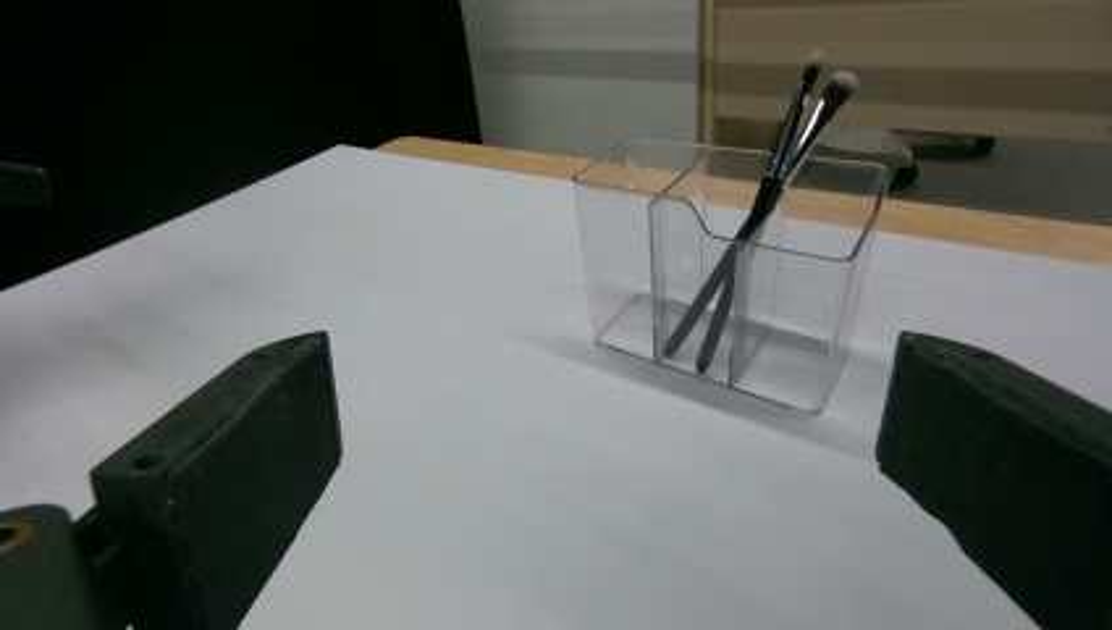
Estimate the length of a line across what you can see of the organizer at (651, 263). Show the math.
Actual span: about 11.4 cm
Opposite edges: (708, 379), (734, 150)
Apparent span = sqrt((734 - 708)^2 + (379 - 150)^2) = 230 px
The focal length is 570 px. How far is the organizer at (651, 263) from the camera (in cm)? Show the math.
Depth = focal length * actual span / apparent span = 570 * 11.4 / 230 = 28.3 cm
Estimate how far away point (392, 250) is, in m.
0.461
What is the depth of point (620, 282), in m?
0.291
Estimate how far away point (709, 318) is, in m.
0.267
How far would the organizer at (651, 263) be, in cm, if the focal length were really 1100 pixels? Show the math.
Depth = focal length * actual span / apparent span = 1100 * 11.4 / 230 = 54.5 cm
